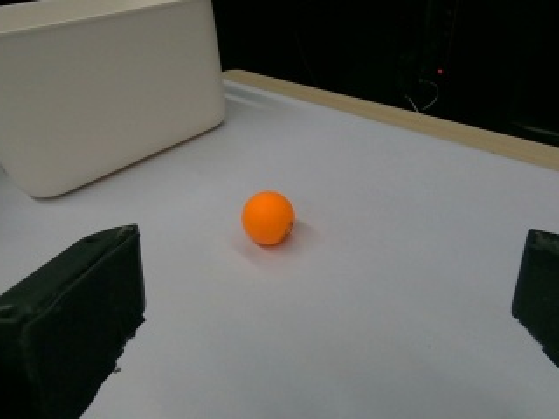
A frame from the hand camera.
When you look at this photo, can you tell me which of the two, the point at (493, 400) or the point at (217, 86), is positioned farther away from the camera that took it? The point at (217, 86)
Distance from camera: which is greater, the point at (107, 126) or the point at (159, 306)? The point at (107, 126)
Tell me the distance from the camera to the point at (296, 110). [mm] 505mm
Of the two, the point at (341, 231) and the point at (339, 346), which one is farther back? The point at (341, 231)
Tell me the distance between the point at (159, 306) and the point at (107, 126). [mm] 206mm
